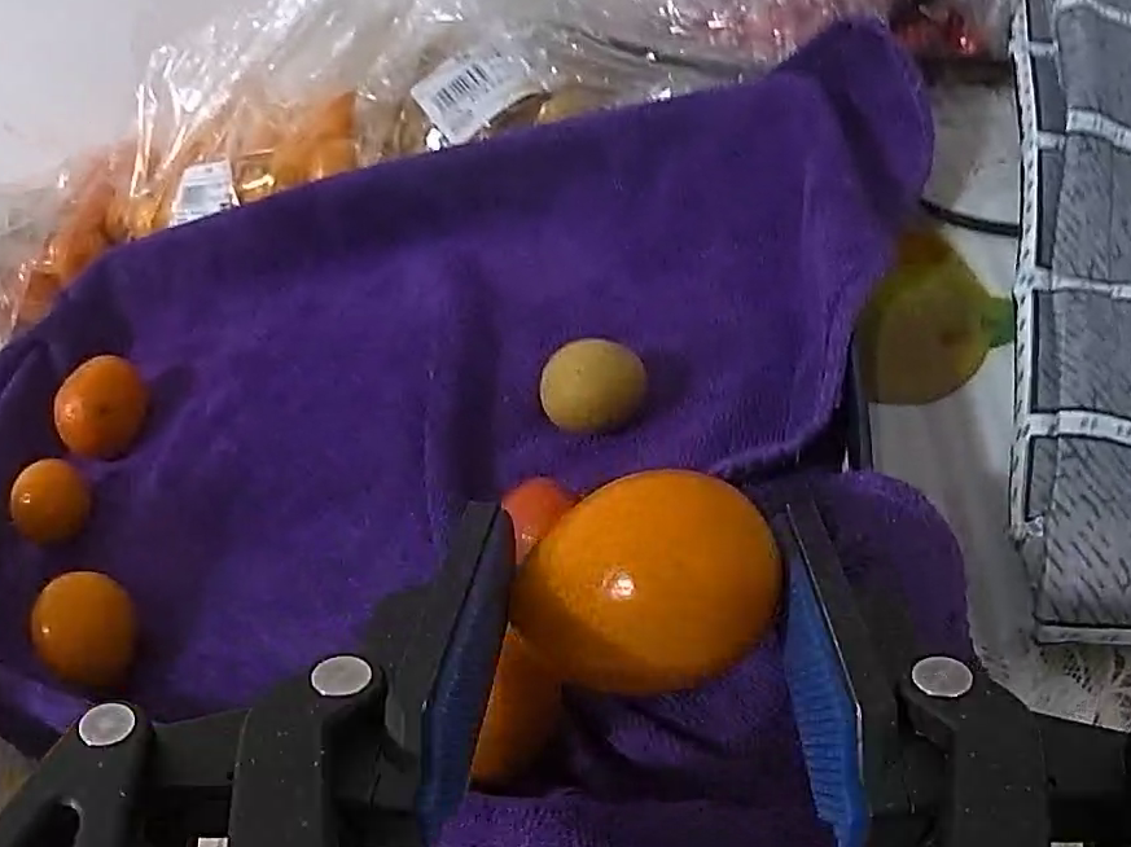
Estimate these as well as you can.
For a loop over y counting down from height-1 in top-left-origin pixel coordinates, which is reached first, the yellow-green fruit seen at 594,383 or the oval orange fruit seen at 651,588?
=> the oval orange fruit
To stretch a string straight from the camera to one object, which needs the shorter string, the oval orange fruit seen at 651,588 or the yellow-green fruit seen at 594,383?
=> the oval orange fruit
